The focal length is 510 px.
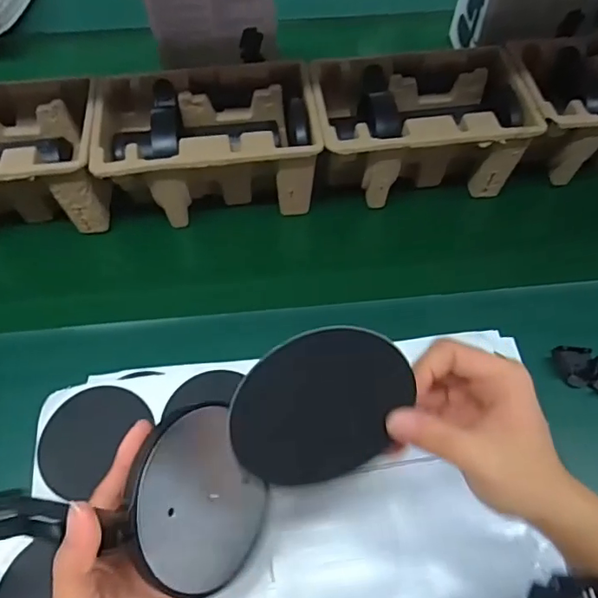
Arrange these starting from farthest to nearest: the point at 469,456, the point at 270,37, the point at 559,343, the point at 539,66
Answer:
the point at 270,37, the point at 539,66, the point at 559,343, the point at 469,456

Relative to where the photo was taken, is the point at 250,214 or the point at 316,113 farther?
the point at 250,214

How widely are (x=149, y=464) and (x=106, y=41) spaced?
0.786 metres

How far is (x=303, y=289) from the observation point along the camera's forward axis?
0.620 metres

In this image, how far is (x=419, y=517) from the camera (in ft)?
1.307

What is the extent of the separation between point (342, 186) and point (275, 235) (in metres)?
0.098

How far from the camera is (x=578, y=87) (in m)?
0.582

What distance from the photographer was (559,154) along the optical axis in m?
0.590

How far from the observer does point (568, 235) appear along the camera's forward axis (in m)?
0.696

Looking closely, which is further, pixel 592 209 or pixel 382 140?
pixel 592 209

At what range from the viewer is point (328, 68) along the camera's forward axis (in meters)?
0.569

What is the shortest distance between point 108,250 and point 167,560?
44.0 centimetres

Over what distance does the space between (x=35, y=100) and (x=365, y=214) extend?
1.260ft

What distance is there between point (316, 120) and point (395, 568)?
0.412m

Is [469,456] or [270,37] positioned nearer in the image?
[469,456]

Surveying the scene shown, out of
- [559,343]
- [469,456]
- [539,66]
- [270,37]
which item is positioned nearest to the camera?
[469,456]

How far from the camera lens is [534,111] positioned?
0.530 meters

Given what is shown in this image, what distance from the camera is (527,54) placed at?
0.592 metres

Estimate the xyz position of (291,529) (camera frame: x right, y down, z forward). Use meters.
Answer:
(-0.006, 0.177, 0.396)

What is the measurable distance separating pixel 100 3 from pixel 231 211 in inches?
19.95

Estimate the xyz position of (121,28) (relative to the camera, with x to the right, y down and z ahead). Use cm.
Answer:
(-28.3, -43.2, 81.9)

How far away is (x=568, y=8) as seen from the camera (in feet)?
2.182

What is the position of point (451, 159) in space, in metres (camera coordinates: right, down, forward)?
(0.173, -0.160, 0.586)
